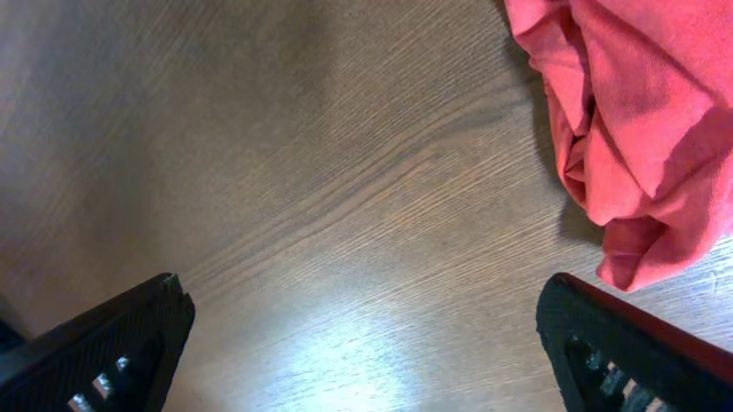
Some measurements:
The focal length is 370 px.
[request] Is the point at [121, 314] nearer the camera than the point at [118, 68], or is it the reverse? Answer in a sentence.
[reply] It's the point at [121, 314].
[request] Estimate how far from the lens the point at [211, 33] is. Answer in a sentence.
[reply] Its depth is about 267 mm.
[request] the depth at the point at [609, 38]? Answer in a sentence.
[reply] That's 162 mm.
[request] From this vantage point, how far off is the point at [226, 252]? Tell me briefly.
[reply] Estimated at 341 mm.
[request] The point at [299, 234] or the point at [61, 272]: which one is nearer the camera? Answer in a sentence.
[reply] The point at [299, 234] is closer to the camera.
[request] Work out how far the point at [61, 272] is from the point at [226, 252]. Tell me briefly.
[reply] 266 mm
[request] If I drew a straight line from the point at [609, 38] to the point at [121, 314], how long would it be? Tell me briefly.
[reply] approx 203 mm
